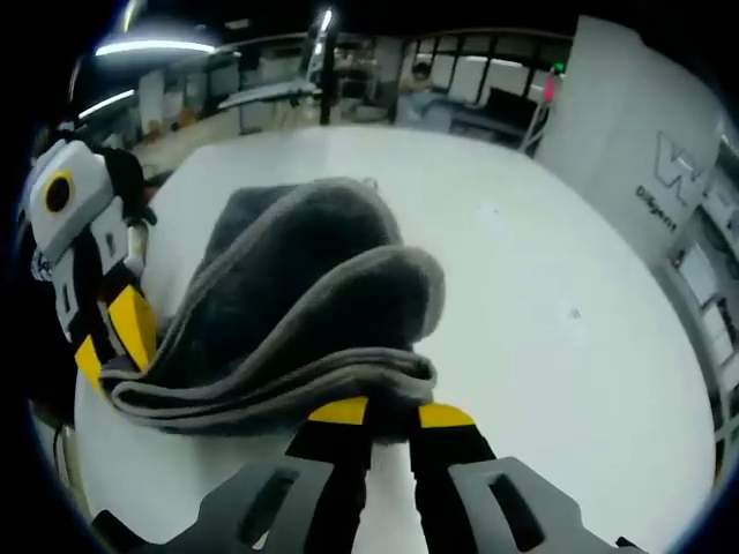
How far is point 348,109 from where the picture was taken? Use millimetres. Digits only.
3378
How much is the distance from point 579,165 to point 407,188? Use millimetres. Digits only.
2568
When you look at this picture and think about how far things are from the camera, which would you say is nearer, point 379,127 or point 521,443?
point 521,443
What's the distance to point 431,238 from the camera position? Use millimetres. Digits only.
285
Tell me the distance between point 431,238 and point 379,127. Use millimetres. Digits only.
578
How much depth separates point 247,176 from point 579,165? Use millimetres. Digits only.
1311
depth of point 407,188
Use millimetres. Digits only.
365
